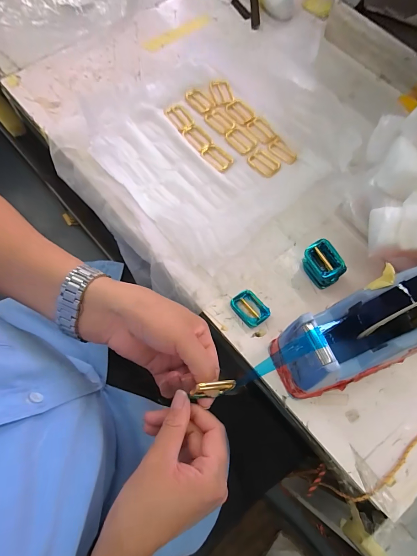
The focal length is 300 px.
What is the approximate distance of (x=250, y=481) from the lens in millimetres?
381

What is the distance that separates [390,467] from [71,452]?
0.312m

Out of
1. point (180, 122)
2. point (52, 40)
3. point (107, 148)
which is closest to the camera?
point (107, 148)

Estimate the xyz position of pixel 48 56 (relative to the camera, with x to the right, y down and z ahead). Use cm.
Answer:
(-24.2, -32.1, 57.9)

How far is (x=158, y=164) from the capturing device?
18.64 inches

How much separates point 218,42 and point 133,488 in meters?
0.673

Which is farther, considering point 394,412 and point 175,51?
point 175,51

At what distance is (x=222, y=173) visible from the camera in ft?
1.528

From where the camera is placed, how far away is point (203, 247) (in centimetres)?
38.3

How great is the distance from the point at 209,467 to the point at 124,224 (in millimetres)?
311

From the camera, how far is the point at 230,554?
599 millimetres

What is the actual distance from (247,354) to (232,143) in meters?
0.315

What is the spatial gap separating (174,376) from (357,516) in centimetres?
24.4

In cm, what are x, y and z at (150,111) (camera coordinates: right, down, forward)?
(-8.0, -22.5, 51.6)

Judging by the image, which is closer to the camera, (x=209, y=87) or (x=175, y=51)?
(x=209, y=87)

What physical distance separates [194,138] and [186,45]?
0.199 meters

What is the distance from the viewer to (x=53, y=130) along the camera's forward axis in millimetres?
507

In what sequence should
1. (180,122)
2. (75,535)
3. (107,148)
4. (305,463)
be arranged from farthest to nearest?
(180,122) → (107,148) → (305,463) → (75,535)

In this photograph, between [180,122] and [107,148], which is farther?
[180,122]

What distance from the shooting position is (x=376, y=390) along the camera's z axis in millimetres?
305

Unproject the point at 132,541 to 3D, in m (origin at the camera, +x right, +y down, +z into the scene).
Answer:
(-0.060, 0.208, 0.199)

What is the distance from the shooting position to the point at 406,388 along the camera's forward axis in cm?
30.1

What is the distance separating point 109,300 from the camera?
0.270 m
